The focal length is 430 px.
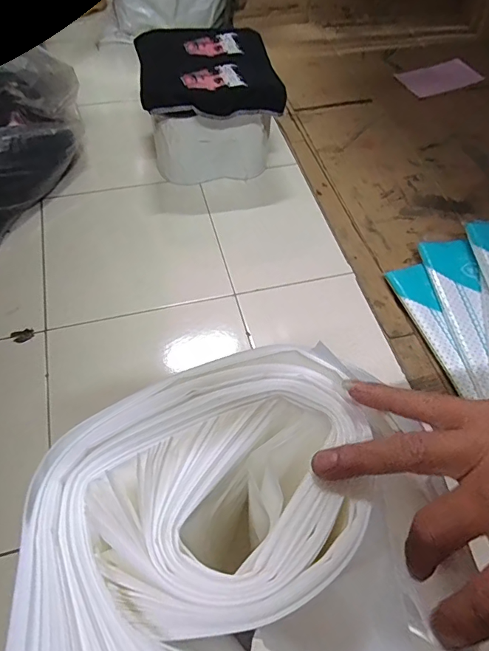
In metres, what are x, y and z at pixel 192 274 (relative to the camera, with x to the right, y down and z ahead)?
(-0.087, -0.084, 0.722)

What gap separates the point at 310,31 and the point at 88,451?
1179 millimetres

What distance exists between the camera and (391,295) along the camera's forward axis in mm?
700

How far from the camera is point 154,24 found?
103.7 cm

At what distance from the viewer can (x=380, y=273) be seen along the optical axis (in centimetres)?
72.2

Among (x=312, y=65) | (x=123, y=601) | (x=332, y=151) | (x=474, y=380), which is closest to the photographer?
(x=123, y=601)

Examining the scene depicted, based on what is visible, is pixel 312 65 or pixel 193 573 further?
pixel 312 65

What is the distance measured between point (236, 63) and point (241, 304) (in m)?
0.416

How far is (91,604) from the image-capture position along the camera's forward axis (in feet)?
0.616

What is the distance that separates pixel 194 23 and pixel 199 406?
44.35 inches

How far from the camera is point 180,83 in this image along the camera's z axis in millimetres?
693

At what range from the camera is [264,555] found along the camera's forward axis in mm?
199

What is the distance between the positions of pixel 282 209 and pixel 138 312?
33.5cm

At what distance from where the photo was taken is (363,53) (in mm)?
1057

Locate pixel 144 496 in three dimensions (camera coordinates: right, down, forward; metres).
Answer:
(-0.049, 0.083, 0.210)

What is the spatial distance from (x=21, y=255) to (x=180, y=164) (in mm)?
317

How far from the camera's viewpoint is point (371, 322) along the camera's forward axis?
0.683 m

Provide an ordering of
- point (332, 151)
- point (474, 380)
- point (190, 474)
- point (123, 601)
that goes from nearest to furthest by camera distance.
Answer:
point (123, 601) < point (190, 474) < point (474, 380) < point (332, 151)

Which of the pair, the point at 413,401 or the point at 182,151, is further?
the point at 182,151

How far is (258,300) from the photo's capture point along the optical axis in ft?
2.283

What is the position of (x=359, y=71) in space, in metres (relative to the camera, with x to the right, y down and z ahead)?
(0.268, -0.593, 1.011)

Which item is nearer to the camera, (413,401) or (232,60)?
(413,401)

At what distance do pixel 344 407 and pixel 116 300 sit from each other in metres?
0.523
